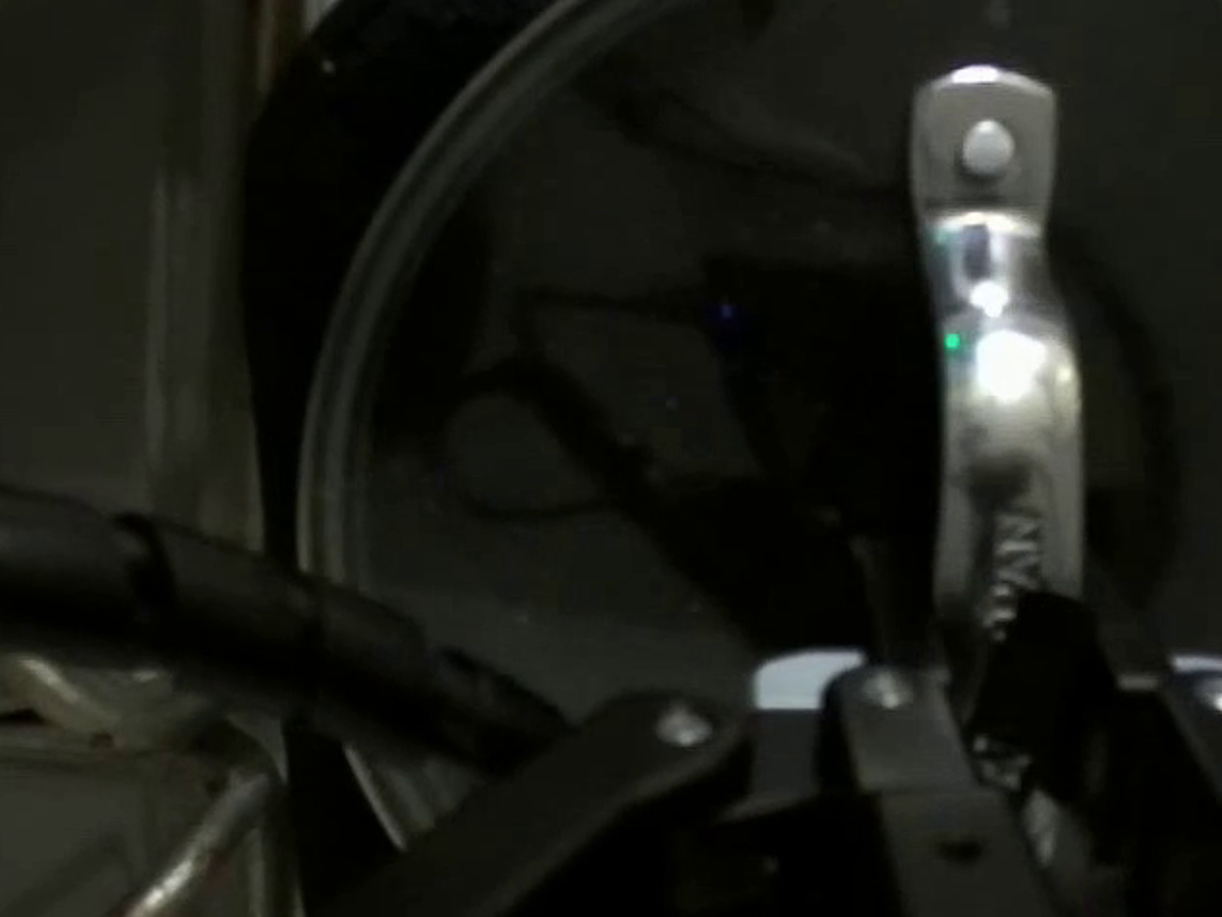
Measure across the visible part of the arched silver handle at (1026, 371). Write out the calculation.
Actual size ≈ 1.7 cm
Opposite edges: (939, 377), (1080, 368)
Size in the image = sqrt((1080 - 939)^2 + (377 - 368)^2) = 141 px
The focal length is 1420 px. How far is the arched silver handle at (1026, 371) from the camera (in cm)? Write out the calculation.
Depth = focal length * actual size / size in the image = 1420 * 1.7 / 141 = 17.1 cm
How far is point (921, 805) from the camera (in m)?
0.105
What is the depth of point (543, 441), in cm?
19.9
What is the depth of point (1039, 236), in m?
0.182
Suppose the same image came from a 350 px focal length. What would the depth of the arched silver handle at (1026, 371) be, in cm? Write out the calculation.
Depth = focal length * actual size / size in the image = 350 * 1.7 / 141 = 4.2 cm
